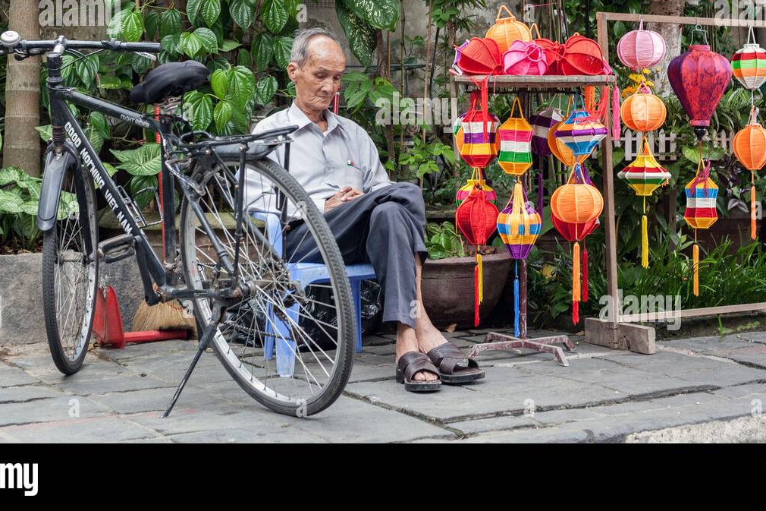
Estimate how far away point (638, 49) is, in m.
4.69
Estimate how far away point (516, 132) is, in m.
4.47
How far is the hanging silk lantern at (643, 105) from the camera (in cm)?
466.0
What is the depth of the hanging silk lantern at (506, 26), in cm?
466.4
